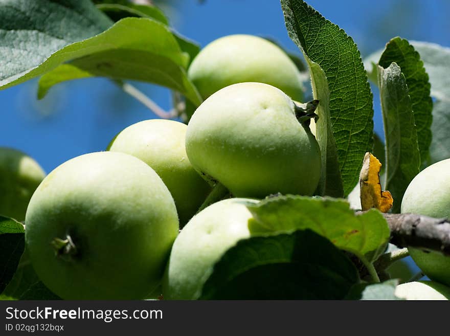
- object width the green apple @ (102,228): 5.4 centimeters
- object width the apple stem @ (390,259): 0.4 centimeters
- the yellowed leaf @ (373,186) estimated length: 2.4 centimeters
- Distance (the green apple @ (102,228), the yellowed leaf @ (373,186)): 10.7 centimeters
